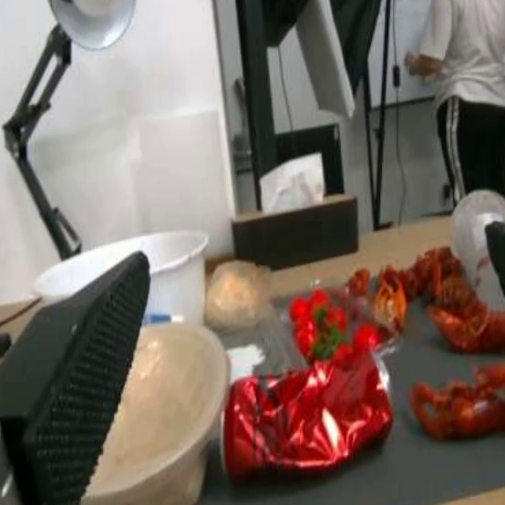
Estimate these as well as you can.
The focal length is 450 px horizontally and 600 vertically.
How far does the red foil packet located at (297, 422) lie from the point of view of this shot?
~13.3 inches

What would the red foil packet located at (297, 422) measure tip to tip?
~4.9 inches

